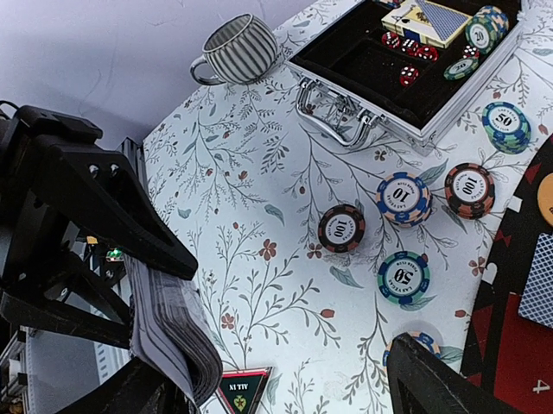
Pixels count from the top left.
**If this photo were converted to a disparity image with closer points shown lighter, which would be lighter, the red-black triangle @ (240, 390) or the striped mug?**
the red-black triangle

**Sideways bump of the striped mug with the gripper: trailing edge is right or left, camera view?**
right

